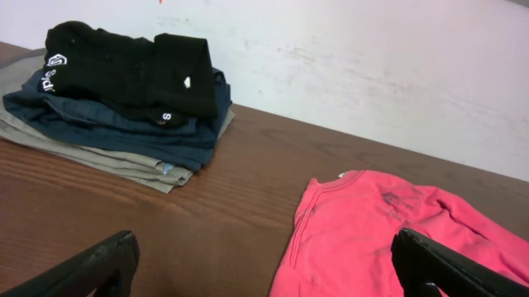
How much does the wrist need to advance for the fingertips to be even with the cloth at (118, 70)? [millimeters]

Projected onto the approach axis, the distance from the fingertips to the cloth at (118, 70) comes to 298 mm.

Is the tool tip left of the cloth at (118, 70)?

nope

